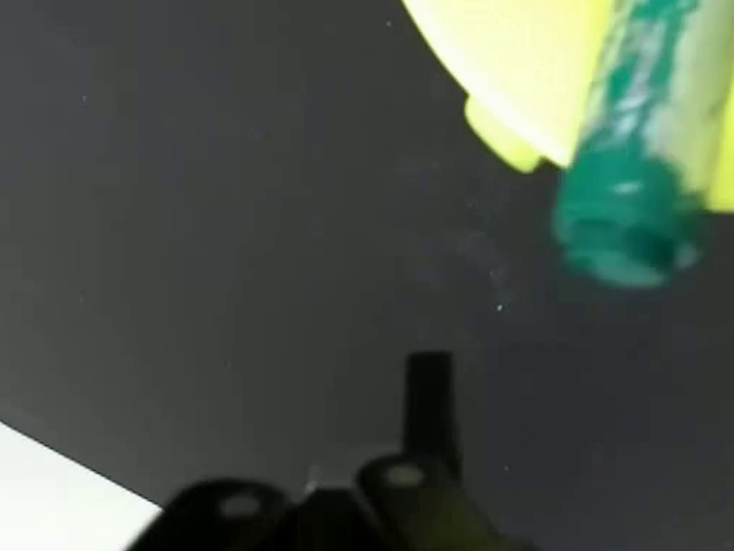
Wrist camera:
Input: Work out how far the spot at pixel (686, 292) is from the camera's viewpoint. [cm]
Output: I'd say 29.9 cm.
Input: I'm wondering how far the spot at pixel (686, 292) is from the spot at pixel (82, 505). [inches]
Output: Around 49.2 in, point to point.
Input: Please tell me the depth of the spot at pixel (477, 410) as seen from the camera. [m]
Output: Close to 0.406 m.
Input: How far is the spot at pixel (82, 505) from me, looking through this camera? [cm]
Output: Roughly 141.9 cm.
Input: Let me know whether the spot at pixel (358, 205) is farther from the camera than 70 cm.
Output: no
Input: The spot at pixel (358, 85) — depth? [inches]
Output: I'd say 13.1 in.
